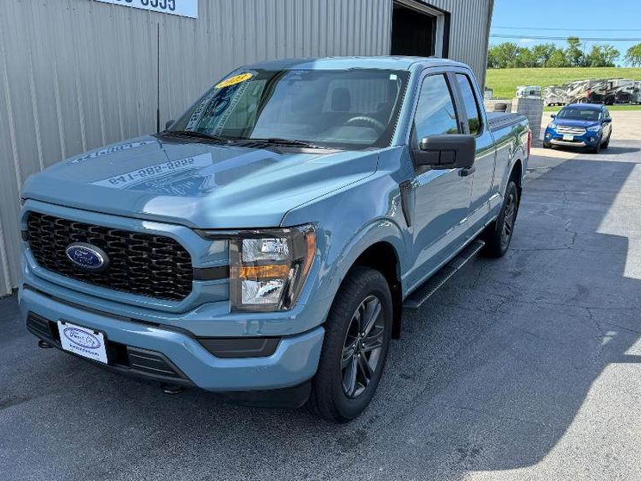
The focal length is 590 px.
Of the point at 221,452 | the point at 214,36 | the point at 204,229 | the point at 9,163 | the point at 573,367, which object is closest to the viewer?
the point at 204,229

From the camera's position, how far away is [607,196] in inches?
434

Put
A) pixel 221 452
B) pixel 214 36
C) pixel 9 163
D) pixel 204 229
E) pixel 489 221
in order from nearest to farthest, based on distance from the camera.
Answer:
1. pixel 204 229
2. pixel 221 452
3. pixel 9 163
4. pixel 489 221
5. pixel 214 36

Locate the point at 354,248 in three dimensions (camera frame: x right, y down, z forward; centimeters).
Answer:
(16, 4, 286)

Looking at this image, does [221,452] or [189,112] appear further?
[189,112]

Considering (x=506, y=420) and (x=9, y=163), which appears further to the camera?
(x=9, y=163)

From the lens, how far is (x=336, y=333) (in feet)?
9.27

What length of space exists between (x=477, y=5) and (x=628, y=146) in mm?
8953

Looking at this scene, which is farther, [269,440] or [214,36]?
[214,36]

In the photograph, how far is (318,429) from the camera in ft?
10.3

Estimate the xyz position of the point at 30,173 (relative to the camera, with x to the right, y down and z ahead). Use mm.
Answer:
(-2561, -591, 5107)

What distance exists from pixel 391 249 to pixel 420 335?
1315 mm

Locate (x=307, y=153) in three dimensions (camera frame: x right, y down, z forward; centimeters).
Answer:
(-8, -49, 338)

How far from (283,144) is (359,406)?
1.61 metres

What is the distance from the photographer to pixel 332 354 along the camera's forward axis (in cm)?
282

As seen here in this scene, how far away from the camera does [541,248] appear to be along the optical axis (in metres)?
7.19

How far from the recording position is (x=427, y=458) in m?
2.93

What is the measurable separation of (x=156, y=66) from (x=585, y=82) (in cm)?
5716

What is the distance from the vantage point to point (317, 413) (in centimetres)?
300

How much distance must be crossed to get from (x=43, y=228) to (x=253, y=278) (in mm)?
1224

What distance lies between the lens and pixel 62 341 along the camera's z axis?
2.85 m

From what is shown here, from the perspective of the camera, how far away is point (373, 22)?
10833 millimetres

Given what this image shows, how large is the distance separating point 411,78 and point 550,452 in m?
2.39
